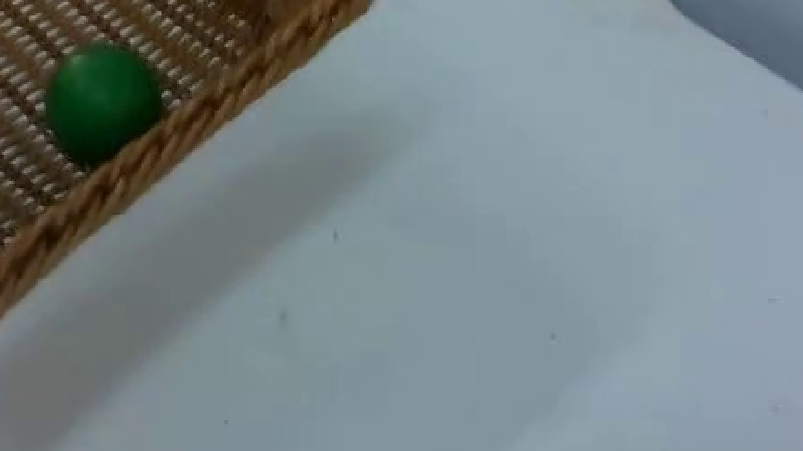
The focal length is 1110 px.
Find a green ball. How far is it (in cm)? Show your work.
Pixel: (103, 103)
Endpoints: (54, 134), (146, 66)
Size in pixels = sqrt((146 - 54)^2 + (134 - 66)^2) = 114 px
Physical size: about 4.6 cm
Depth = focal length * physical size / size in pixels = 1110 * 4.6 / 114 = 44.8 cm
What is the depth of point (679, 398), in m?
0.533
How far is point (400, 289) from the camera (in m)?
0.569
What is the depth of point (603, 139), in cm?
62.8
